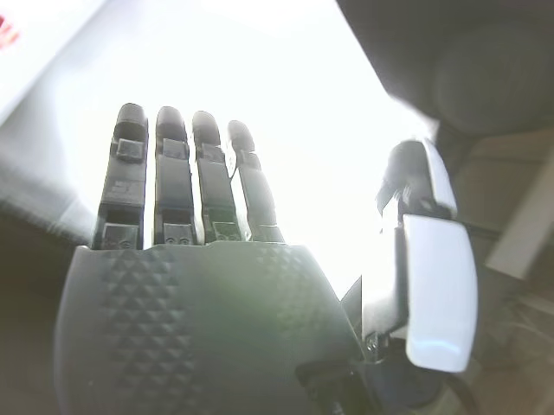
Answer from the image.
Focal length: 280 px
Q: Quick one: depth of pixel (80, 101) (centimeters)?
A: Somewhere near 35.2 centimeters.
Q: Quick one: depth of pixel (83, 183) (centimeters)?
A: Somewhere near 39.6 centimeters.
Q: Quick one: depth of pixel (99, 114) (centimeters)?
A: Somewhere near 36.4 centimeters.
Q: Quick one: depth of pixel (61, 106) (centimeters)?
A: Somewhere near 34.9 centimeters.
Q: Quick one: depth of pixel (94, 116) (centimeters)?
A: Somewhere near 36.3 centimeters.
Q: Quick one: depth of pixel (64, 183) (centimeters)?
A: Somewhere near 39.1 centimeters.
